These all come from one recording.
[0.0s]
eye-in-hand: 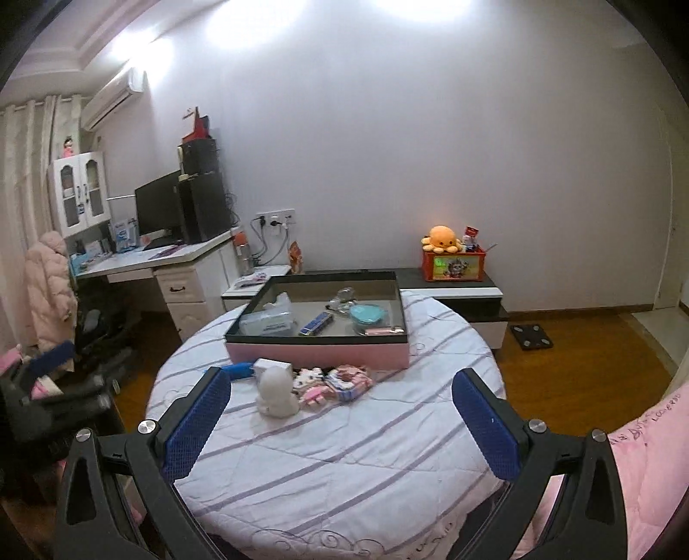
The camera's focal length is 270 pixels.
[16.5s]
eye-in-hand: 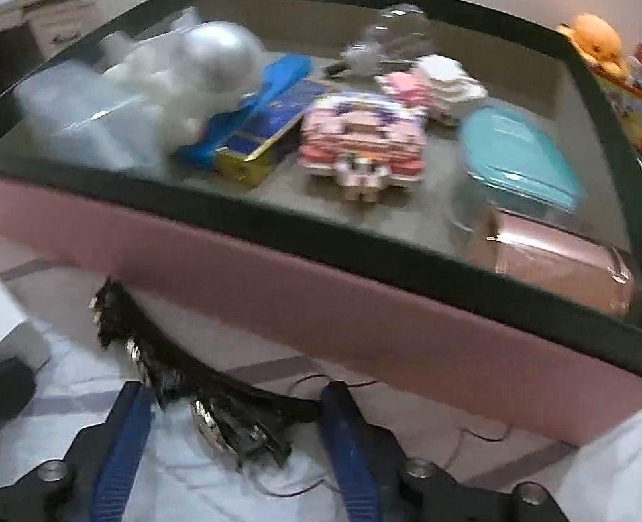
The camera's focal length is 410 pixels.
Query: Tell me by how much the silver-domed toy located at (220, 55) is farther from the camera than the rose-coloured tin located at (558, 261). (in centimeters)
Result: 6.2 cm.
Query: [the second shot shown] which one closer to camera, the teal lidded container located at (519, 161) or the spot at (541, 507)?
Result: The spot at (541, 507).
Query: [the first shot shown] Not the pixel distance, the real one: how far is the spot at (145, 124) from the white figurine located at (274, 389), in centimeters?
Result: 225.1 cm.
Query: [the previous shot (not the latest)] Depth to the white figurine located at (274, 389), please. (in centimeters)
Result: 28.6 cm.
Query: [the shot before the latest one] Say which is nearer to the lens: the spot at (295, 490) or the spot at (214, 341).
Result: The spot at (295, 490).
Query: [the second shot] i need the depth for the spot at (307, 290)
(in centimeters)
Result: 10.1 cm.
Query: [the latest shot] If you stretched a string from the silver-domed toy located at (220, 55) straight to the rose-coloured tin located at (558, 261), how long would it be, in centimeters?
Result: 15.0 cm.
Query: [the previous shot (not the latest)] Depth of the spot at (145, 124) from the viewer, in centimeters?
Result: 129.8 cm.
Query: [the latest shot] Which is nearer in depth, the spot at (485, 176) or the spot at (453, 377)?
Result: The spot at (453, 377).
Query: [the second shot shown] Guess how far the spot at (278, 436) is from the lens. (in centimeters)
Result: 10.8 cm.
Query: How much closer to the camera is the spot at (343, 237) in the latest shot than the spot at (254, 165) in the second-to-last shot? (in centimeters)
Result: 130.4 cm.
